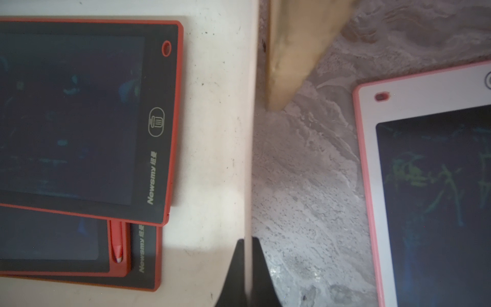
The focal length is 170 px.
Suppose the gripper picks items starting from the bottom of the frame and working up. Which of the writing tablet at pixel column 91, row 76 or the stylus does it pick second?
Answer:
The writing tablet
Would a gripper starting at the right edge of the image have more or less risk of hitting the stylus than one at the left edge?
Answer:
Less
